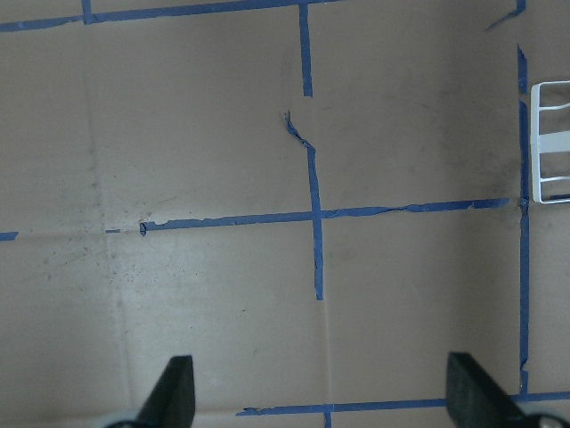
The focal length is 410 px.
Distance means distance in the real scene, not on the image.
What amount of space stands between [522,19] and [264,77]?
0.946ft

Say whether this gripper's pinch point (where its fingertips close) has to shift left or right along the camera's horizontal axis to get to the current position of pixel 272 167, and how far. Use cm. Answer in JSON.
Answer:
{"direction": "left", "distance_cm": 3.2}

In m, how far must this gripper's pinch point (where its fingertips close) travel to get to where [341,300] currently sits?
0.334

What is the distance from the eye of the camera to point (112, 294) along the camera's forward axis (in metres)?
0.493

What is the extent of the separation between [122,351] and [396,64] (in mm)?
466

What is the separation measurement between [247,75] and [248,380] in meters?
0.360

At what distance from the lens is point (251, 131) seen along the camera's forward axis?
1.532ft

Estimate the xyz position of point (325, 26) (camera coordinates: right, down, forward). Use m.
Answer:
(0.039, -0.203, 0.452)

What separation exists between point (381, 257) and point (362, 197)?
2.89 inches

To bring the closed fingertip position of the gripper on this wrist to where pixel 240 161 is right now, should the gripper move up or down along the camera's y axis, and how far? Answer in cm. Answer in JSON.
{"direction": "up", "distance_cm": 11.7}

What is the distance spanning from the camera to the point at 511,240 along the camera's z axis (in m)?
0.473

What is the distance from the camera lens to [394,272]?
0.481m

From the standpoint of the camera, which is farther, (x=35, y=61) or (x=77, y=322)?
(x=77, y=322)

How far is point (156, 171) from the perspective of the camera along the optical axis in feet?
1.558

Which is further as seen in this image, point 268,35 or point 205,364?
point 205,364

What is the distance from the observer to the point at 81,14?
0.457m

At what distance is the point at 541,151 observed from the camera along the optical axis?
1.500 feet

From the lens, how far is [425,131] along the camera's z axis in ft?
1.516

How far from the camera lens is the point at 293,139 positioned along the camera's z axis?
46.7cm

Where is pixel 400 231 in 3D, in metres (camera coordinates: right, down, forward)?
(0.127, 0.023, 0.476)

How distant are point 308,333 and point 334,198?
164mm

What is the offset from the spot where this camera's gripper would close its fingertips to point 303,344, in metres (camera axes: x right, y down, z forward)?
(0.005, 0.100, 0.335)

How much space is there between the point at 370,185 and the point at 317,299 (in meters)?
0.148

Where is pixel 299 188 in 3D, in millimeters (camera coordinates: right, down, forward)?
(11, -26, 473)
